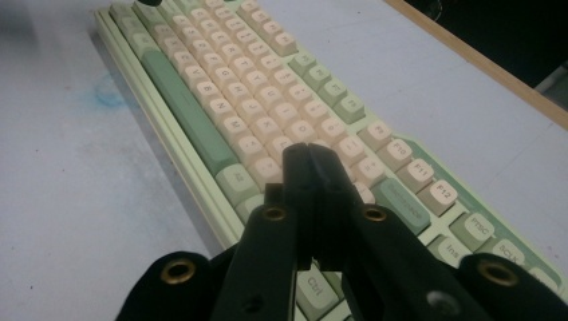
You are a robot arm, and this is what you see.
- As the camera sees it, on which side, left or right, is the green space bar free to be touched without a sideways swipe also catching the Ctrl key at pixel [316, 297]?
- Left
- Suppose a haze effect is added that grows stronger toward the top of the picture; which of the Ctrl key at pixel [316, 297] or the green space bar looks hazier?
- The green space bar
- If the green space bar were in the middle of the frame, which direction, right or left, would the camera turn to put the Ctrl key at pixel [316, 297] there instead?
- Right
